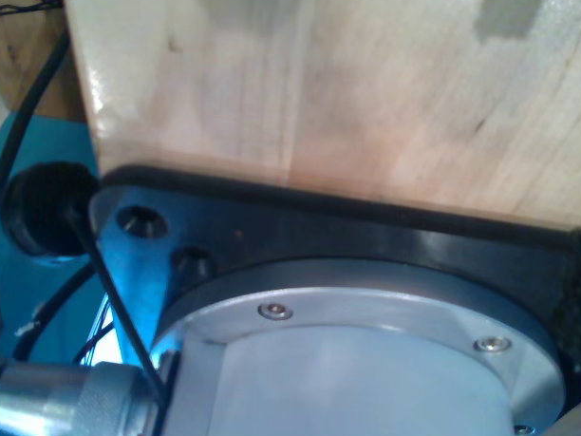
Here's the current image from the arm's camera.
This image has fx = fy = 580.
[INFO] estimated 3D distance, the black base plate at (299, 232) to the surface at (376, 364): 37mm
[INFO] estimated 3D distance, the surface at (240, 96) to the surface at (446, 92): 38mm
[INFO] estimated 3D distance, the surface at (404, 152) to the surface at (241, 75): 36mm
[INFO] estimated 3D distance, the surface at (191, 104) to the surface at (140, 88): 10mm
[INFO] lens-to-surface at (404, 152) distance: 118mm
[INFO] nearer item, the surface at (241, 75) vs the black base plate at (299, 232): the surface at (241, 75)
